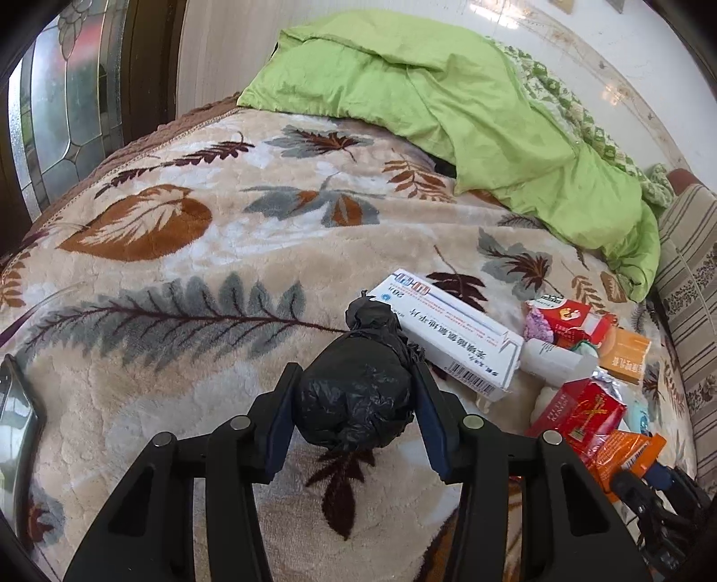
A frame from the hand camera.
### Which one is more in the foreground, the leaf-print blanket near <179, 358> or the knotted black bag near <356, 399>? Format: JSON
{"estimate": "knotted black bag"}

### Which one is more in the foreground, the spot at pixel <453, 100> or the spot at pixel <223, 268>? Format: JSON
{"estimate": "spot at pixel <223, 268>"}

### Which one is more in the foreground, the spot at pixel <132, 388> or the spot at pixel <348, 430>? Format: JSON
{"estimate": "spot at pixel <348, 430>"}

### Which one is more in the foreground, the spot at pixel <331, 321> or the spot at pixel <202, 412>? Format: JSON
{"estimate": "spot at pixel <202, 412>"}

### How much distance separates the camera from the spot at pixel <330, 438>? Report lengths in inches. Roughly is fine. Format: JSON
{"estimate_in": 3}

### Give me the direct distance from the knotted black bag near <356, 399> to the leaf-print blanket near <179, 358>. Report lengths in inches. Roughly is fine. Format: JSON
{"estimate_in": 4}

### How far apart, point to point, are the spot at pixel <348, 430> and the spot at pixel <202, 412>? Report lengths in inches. Roughly is fine. Format: JSON
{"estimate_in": 3}

### How distant is the spot at pixel <132, 388> from the spot at pixel <453, 100>? Report lengths in inches. Roughly is fine. Format: JSON
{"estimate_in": 21}

